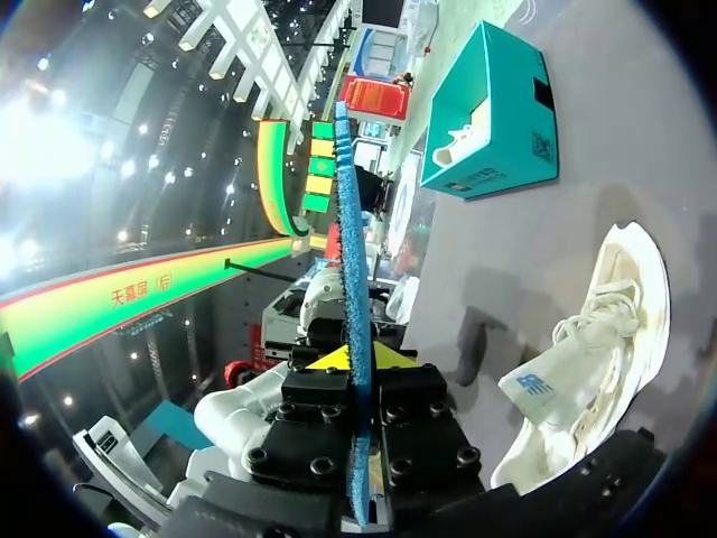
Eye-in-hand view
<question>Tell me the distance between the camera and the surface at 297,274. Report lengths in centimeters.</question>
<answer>796.1 centimetres</answer>
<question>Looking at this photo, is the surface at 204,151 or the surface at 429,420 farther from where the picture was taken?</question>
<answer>The surface at 204,151</answer>
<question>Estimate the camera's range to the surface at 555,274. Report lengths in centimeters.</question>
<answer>25.7 centimetres</answer>
